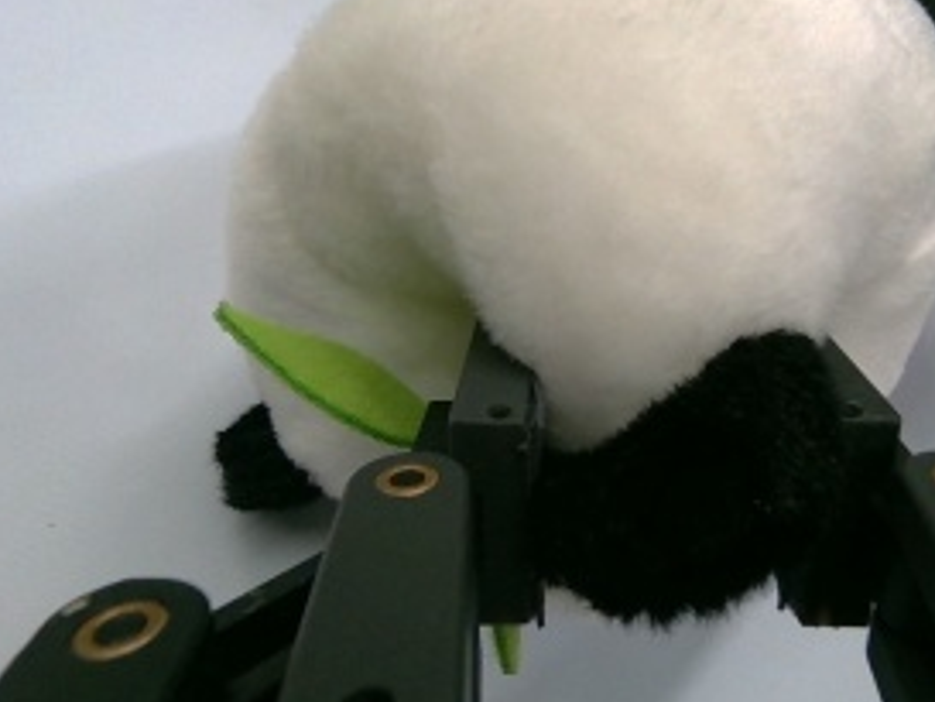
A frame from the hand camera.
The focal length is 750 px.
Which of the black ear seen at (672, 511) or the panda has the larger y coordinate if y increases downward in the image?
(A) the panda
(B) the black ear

B

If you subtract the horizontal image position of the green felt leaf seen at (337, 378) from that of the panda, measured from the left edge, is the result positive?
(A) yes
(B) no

A

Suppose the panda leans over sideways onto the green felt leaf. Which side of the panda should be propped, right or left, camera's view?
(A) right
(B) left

B

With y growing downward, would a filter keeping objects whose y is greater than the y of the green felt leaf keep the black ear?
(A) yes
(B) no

A

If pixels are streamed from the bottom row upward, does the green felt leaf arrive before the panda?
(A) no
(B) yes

B

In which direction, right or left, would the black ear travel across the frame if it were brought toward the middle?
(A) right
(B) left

B

